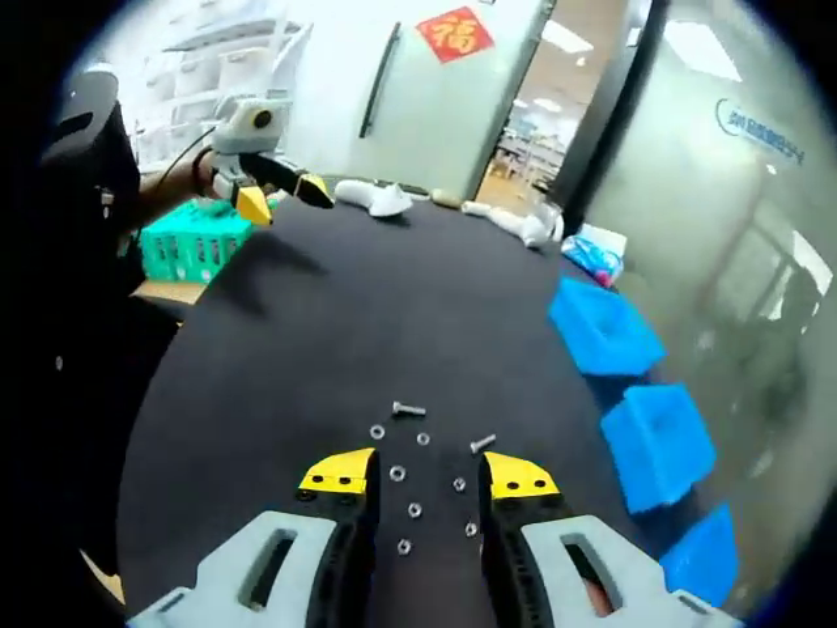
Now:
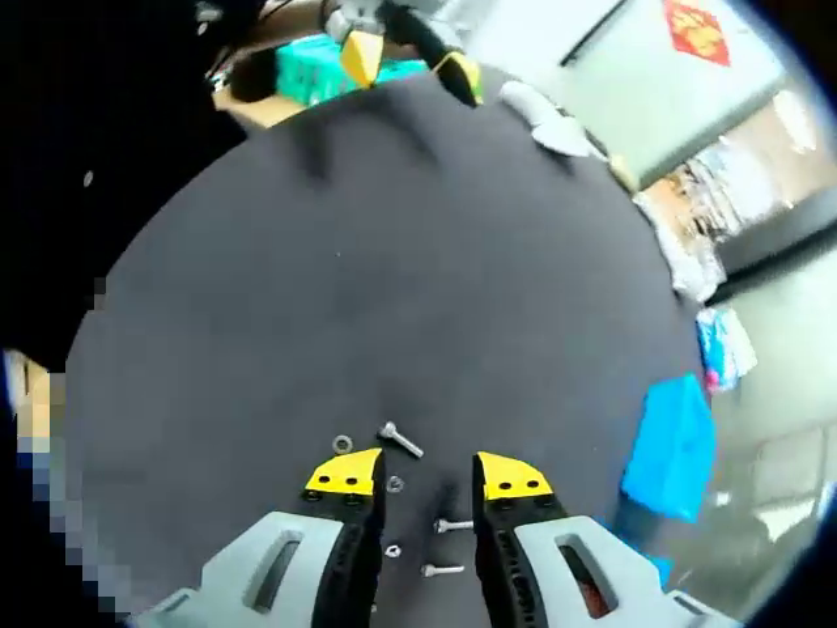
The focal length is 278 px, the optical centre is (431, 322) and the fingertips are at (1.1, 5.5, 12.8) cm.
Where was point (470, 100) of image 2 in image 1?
[328, 203]
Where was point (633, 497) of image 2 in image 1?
[596, 373]
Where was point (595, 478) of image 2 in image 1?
[557, 386]
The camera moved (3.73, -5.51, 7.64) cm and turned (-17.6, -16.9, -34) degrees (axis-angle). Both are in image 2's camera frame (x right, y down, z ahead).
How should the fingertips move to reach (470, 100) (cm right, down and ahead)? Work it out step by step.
Match in image 1: (328, 203)
Lens distortion: too large to triangulate
Depth: about 15.4 cm
Right of the camera: about 2.9 cm
Down from the camera: about -16.4 cm
From the fingertips = (right, down, depth) - fingertips = (2.9, -16.4, 15.4) - (1.1, 5.5, 12.8) = (1.8, -21.9, 2.6) cm
Would closing now pinch that exact spot? no
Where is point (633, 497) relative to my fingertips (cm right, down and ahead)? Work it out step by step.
Match in image 1: (596, 373)
Lens distortion: too large to triangulate
Depth: about 16.3 cm
Right of the camera: about 18.5 cm
Down from the camera: about 16.0 cm
From the fingertips = (right, down, depth) - fingertips = (18.5, 16.0, 16.3) - (1.1, 5.5, 12.8) = (17.4, 10.5, 3.5) cm
Would closing now pinch that exact spot? no
